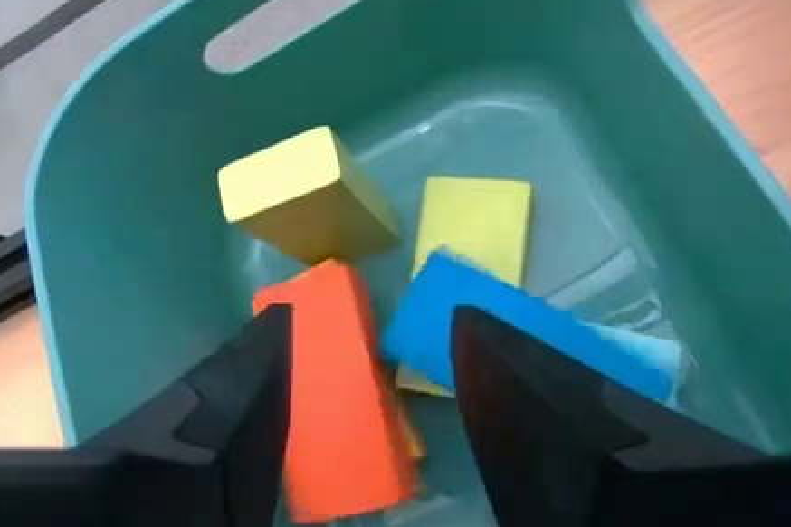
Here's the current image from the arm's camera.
**Question:** How far in front of the tool tip does the long orange wooden block @ <339, 395> sit along the gripper's pointing direction, ignoring sideways offset? No need to be exact.
**Answer:** About 3 centimeters.

**Question:** How far is the teal plastic bin @ <151, 143> from the end effector fingertips? No need to be exact.
**Answer:** I'd put it at 8 centimeters.

**Question:** Determine the vertical component, in the gripper camera image, of the long orange wooden block @ <339, 395>'s offset from the gripper's pointing line. No need to be exact.
**Answer:** Approximately 3 centimeters down.

